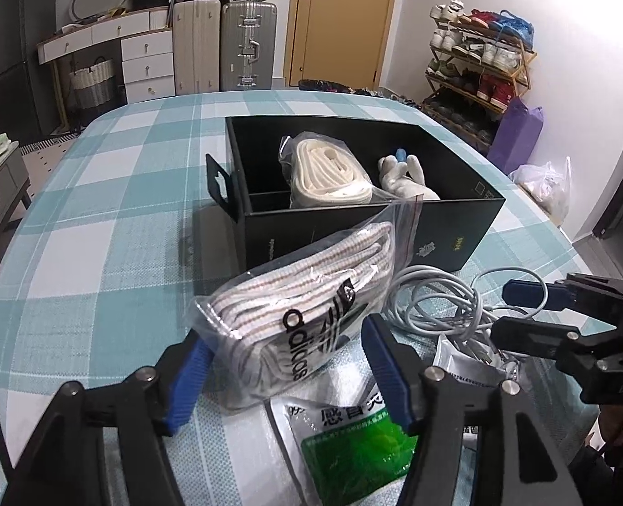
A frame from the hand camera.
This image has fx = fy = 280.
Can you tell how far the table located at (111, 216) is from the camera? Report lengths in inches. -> 8 in
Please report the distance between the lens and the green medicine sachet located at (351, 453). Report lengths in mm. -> 104 mm
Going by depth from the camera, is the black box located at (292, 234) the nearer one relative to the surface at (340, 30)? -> yes
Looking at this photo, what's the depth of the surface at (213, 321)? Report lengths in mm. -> 90 mm
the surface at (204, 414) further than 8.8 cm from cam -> yes
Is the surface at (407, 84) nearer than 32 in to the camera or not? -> no
